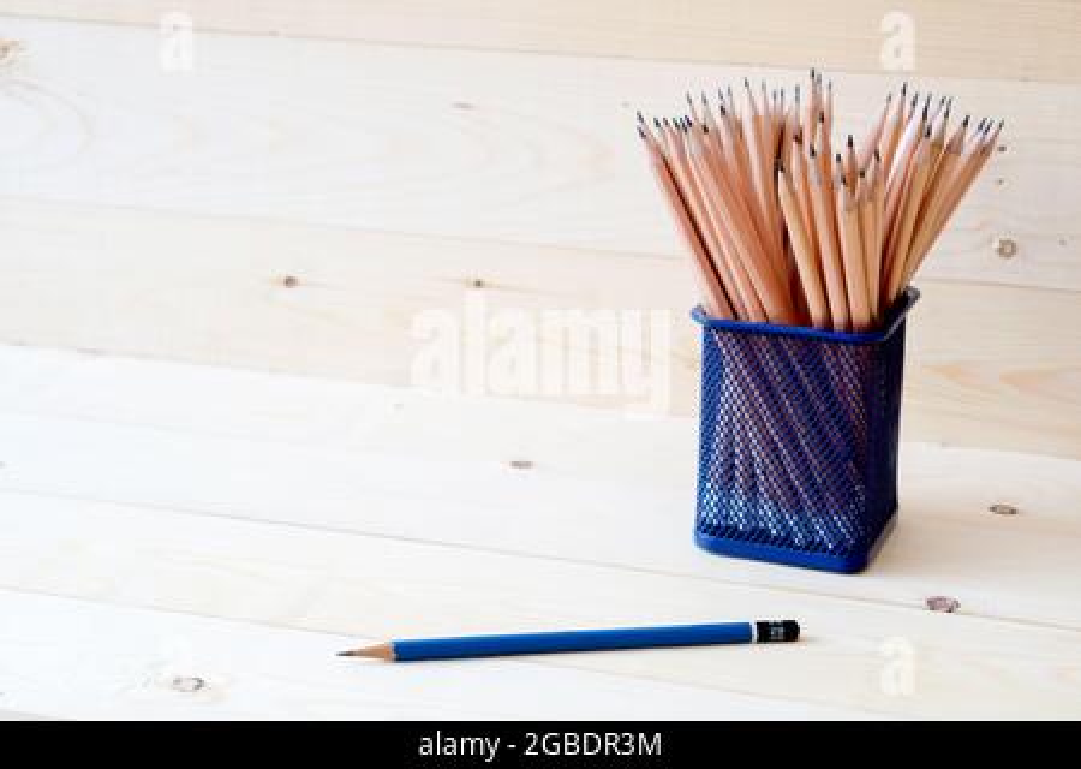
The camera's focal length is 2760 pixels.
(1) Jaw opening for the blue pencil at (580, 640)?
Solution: Around 0.7 centimetres across.
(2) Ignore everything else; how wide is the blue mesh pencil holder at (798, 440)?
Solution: I'd estimate 8.0 centimetres.
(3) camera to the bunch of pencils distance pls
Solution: I'd estimate 107.7 centimetres.
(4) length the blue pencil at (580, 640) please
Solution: Looks like 17.6 centimetres.
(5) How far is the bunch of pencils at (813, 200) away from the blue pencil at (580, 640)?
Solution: That's roughly 19.3 centimetres.
